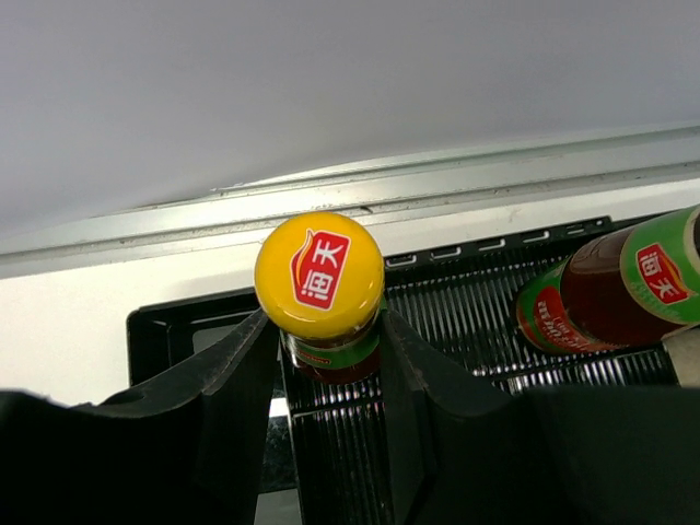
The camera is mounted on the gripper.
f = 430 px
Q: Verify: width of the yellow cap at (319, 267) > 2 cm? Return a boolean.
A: True
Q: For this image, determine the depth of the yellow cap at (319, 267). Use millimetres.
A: About 105 mm.
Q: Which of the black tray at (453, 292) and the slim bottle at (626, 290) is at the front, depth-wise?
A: The slim bottle, it seems.
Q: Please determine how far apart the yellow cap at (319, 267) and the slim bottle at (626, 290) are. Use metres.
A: Best guess: 0.131 m.
